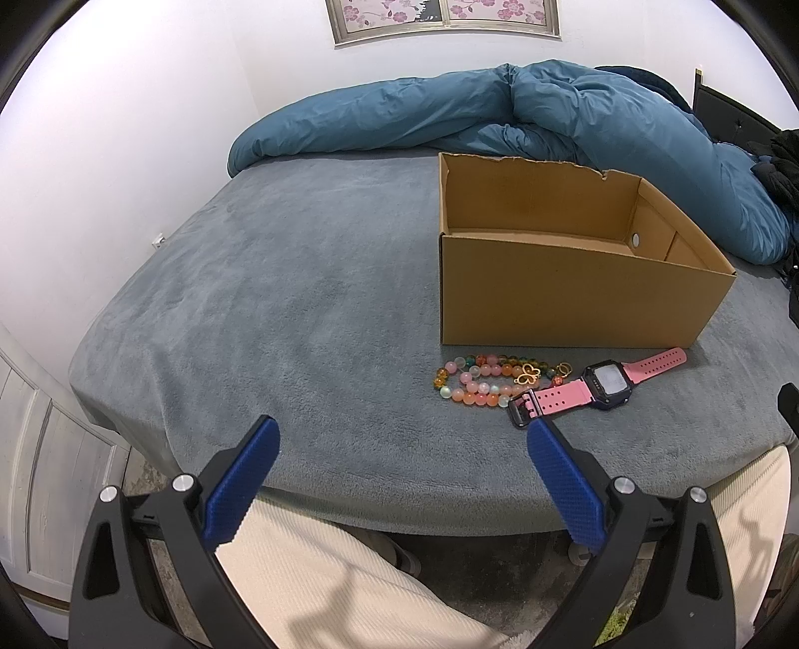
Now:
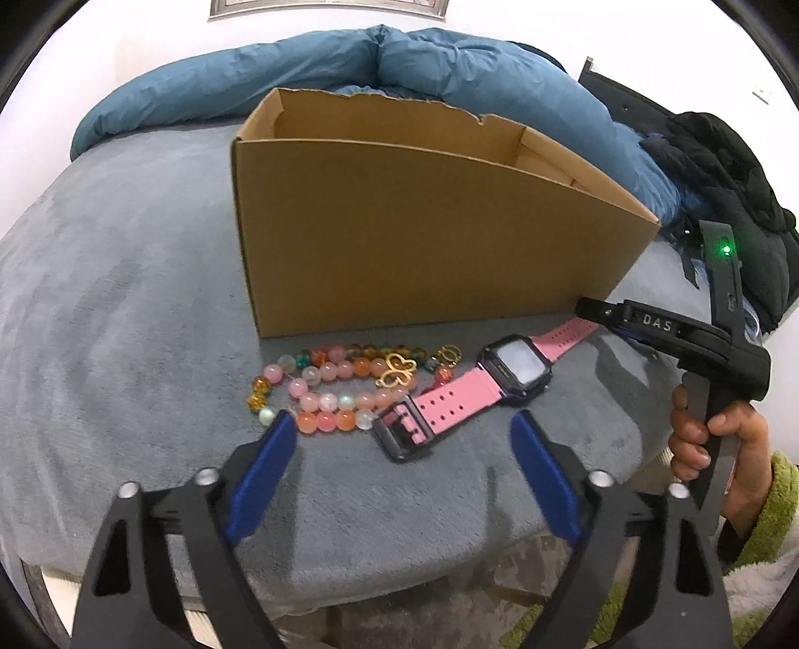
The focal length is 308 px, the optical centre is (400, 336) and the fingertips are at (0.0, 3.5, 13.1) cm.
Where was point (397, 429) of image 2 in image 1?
[522, 408]
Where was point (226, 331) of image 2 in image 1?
[418, 337]
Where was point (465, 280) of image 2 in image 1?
[579, 321]
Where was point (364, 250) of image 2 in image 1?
[517, 300]
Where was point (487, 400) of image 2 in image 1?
[581, 401]
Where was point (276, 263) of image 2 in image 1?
[464, 302]
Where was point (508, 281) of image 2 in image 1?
[609, 322]
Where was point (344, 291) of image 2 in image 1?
[502, 322]
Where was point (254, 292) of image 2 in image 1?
[444, 317]
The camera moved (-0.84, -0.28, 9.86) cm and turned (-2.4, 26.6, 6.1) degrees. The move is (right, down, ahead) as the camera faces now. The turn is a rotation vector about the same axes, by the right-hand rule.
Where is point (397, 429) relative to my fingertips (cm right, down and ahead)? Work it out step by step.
Match in image 1: (522, 408)
Lens distortion: small
Corrected for the turn = (522, 408) rotated by (2.4, -26.6, -6.1) degrees = (379, 385)
Parallax in y = 385 - 429 = -44 px
Pixels from centre = 385 - 336 = 49 px
Depth = (focal length * move down - pixels from centre * move ahead) / parallax = (308 * (-0.28) - 49 * 9.86) / (-44) = (-86.24 - 483.14) / (-44) = -569.38 / (-44) = 12.9 cm
Right of the camera = (x - centre x) * depth / focal length = (397 - 400) * 12.9 / 308 = -0.1 cm
Down from the camera = (y - centre y) * depth / focal length = (429 - 336) * 12.9 / 308 = 3.9 cm
From the fingertips = (right, down, depth) - fingertips = (-0.1, 3.9, 12.9) - (0.0, 3.5, 13.1) = (-0.1, 0.4, -0.2) cm
Is that point where the fingertips would close? yes
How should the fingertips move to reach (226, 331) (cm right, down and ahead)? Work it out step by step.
Match in image 1: (418, 337)
Lens distortion: too large to triangulate
Depth ≈ 16.4 cm
Right of the camera ≈ -10.4 cm
Down from the camera ≈ -0.3 cm
From the fingertips = (right, down, depth) - fingertips = (-10.4, -0.3, 16.4) - (0.0, 3.5, 13.1) = (-10.4, -3.8, 3.3) cm
Is that point where the fingertips would close? no
